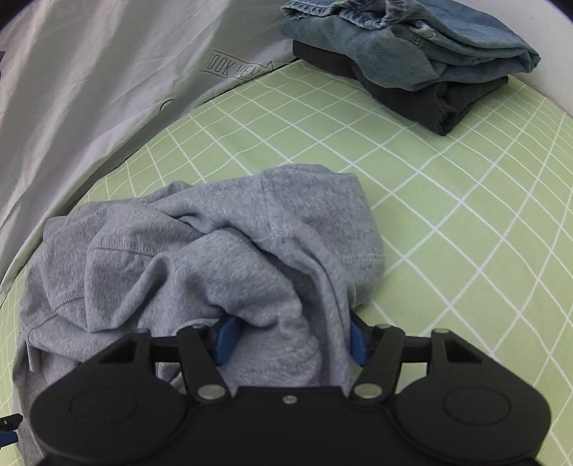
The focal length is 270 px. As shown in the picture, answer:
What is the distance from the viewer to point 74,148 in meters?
0.271

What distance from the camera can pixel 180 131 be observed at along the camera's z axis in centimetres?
31.8

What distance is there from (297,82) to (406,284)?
313 millimetres

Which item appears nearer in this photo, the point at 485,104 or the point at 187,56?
the point at 485,104

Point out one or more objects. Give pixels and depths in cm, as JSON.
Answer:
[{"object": "pale grey quilt", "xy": [90, 90], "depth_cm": 23.4}, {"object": "folded dark garment", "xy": [430, 100], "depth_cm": 20.0}]

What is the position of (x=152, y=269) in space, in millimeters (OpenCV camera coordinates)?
(-72, 11, 124)

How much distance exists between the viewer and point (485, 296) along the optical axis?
14.7 centimetres

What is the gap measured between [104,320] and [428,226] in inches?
9.03

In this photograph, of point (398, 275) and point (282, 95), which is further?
point (282, 95)

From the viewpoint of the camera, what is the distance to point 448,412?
0.139 feet

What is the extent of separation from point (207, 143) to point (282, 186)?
0.198 m

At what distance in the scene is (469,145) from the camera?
216 mm

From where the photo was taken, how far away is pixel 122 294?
5.09 inches

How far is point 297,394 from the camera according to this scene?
0.055 metres

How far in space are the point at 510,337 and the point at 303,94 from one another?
13.51 inches

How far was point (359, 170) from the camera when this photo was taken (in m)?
0.221

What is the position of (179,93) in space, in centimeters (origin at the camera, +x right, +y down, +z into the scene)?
(-16.2, -22.2, 30.9)

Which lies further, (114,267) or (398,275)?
(398,275)
